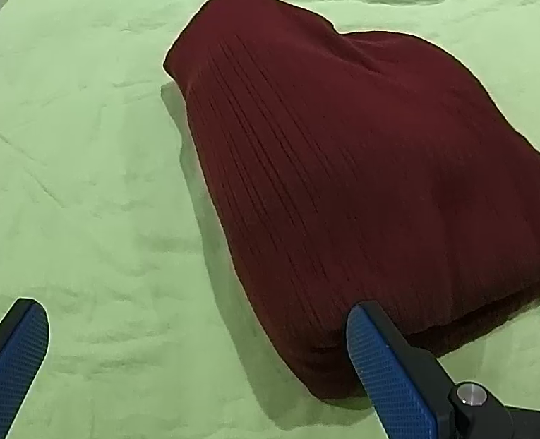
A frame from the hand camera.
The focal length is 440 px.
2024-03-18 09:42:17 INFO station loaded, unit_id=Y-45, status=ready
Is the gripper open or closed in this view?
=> Open
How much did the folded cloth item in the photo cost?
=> Can't tell from the photo.
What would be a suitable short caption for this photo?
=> Dark red ribbed fabric on a green sheet
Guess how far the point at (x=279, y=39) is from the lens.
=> ~0.265 m.
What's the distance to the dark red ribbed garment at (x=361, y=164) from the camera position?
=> ~0.206 m.
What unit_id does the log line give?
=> Y-45
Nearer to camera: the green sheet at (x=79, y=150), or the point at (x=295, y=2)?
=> The green sheet at (x=79, y=150).
